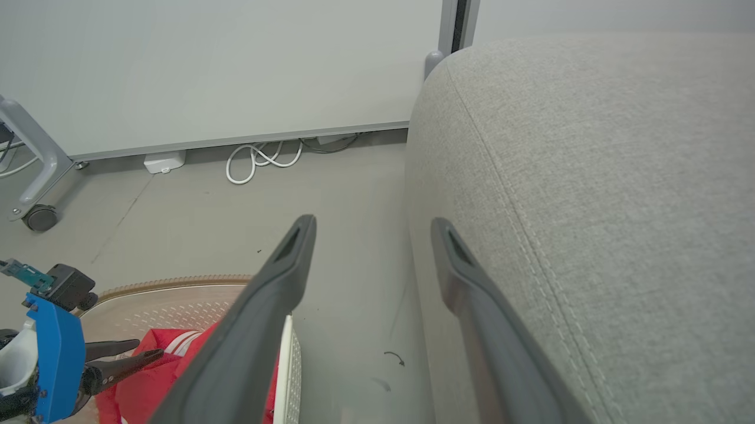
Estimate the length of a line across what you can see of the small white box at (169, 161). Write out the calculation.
Physical size ≈ 9.8 cm
Endpoints: (145, 165), (184, 160)
Size in the image = √((184 − 145)² + (165 − 160)²) = 39 px
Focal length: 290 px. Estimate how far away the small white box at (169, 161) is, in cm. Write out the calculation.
Distance = focal length × physical size / size in the image = 290 × 9.8 / 39 = 72.9 cm
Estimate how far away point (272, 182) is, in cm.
70.9
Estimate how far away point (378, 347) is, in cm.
43.7
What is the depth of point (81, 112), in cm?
62.5
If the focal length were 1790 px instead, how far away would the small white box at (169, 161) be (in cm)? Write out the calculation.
Distance = focal length × physical size / size in the image = 1790 × 9.8 / 39 = 449.8 cm
